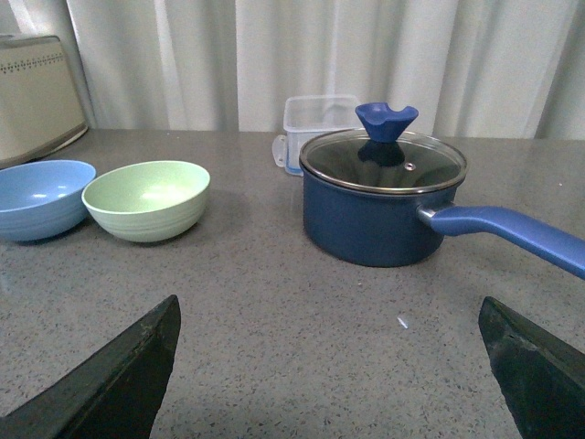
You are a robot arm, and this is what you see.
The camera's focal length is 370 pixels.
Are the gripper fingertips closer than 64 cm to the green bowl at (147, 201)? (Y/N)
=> Y
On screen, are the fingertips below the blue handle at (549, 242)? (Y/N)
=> Y
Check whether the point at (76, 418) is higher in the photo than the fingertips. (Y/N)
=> N
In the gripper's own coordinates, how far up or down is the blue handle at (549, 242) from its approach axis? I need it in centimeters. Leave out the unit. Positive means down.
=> +5.7
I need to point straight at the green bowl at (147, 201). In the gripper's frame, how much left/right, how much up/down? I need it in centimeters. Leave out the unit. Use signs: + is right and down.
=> (-19.2, +13.5)
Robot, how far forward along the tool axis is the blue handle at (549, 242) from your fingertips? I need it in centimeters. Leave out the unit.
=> 12.0
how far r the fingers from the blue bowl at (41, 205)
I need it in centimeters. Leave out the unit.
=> 37.3
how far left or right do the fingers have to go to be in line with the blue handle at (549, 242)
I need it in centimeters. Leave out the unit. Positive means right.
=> +15.7
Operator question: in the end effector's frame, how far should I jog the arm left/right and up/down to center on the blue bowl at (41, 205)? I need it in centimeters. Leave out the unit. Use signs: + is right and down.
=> (-26.2, +9.6)
